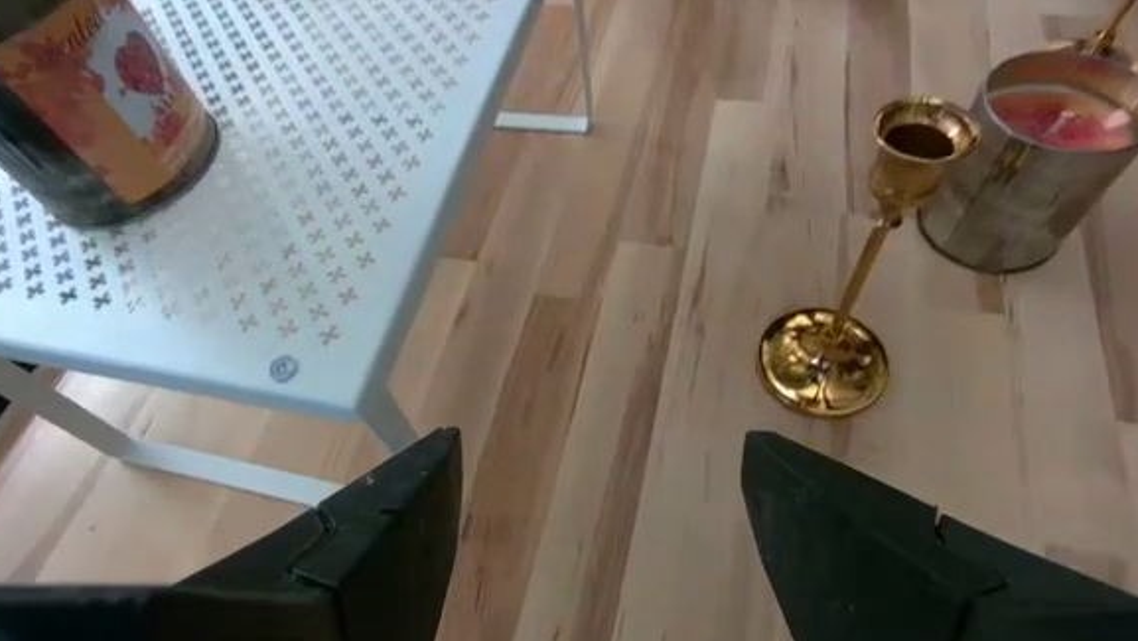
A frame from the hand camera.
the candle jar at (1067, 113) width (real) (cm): 7.8
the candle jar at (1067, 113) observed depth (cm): 32.8
